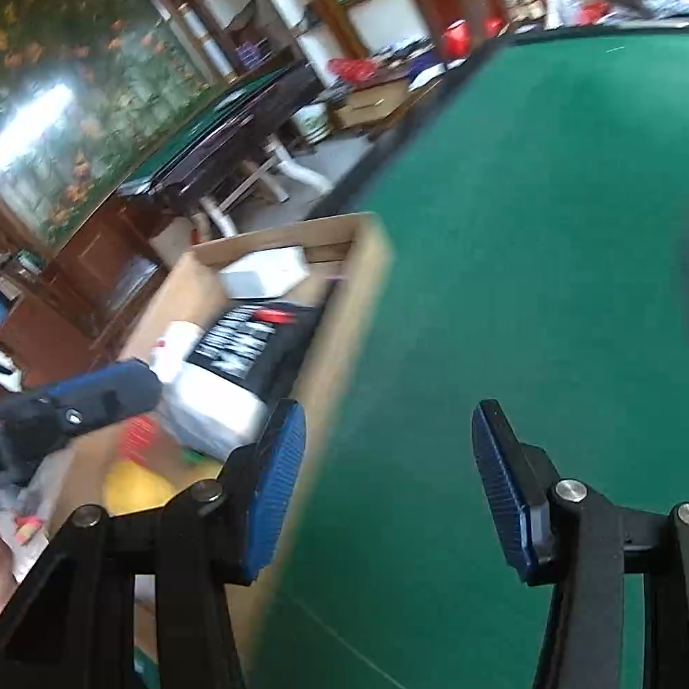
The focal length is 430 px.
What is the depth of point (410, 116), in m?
0.484
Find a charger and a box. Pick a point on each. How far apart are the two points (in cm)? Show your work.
Charger: at (265, 272), depth ≈ 30.1 cm
Box: at (365, 272), depth ≈ 27.9 cm
Offset in the image plane ≈ 7.4 cm
Depth offset = 30.1 - 27.9 = 2.2 cm
Total distance = √(offset in the image plane² + depth offset²) = √(7.4² + 2.2²) = 7.7 cm
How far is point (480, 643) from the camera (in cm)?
12.4
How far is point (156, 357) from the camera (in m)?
0.280
